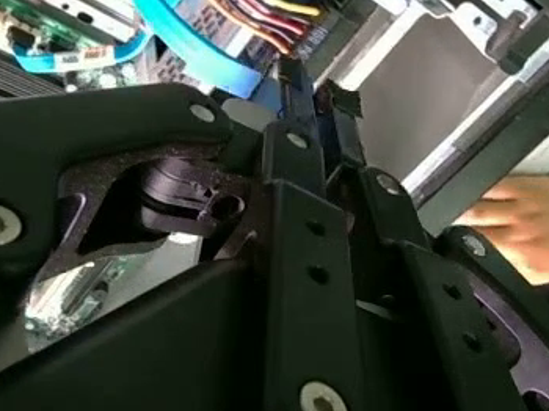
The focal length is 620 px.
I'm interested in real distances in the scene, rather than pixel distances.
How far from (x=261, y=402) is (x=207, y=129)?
55 mm

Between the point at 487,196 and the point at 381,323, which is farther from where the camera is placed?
the point at 487,196

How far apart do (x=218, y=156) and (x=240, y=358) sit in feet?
0.15

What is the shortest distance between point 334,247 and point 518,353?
1.64 inches

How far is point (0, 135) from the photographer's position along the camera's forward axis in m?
0.08

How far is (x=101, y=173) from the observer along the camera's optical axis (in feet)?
0.30

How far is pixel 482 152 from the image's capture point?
0.707ft

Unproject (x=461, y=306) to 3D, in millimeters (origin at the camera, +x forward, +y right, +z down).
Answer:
(94, 28, 15)

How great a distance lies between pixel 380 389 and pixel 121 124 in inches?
2.10

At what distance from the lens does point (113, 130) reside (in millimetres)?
93

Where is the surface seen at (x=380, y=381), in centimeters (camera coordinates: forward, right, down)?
(8.4, 1.4, 2.3)

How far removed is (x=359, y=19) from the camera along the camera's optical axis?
0.639 feet

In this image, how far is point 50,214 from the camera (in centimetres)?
7.4

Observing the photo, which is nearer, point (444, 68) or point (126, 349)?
point (126, 349)

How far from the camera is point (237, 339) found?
7.9 cm

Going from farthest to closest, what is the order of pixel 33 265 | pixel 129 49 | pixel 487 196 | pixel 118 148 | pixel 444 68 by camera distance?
pixel 487 196 > pixel 129 49 > pixel 444 68 > pixel 118 148 > pixel 33 265

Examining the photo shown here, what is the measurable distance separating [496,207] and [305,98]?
1.202 ft

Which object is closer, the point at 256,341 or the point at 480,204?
the point at 256,341

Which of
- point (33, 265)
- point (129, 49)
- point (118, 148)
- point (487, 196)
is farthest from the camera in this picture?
point (487, 196)

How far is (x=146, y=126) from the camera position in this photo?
9.8cm

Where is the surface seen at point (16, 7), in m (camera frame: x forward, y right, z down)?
(0.305, -0.132, -0.101)

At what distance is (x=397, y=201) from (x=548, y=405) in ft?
0.14

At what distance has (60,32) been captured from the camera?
31.8cm
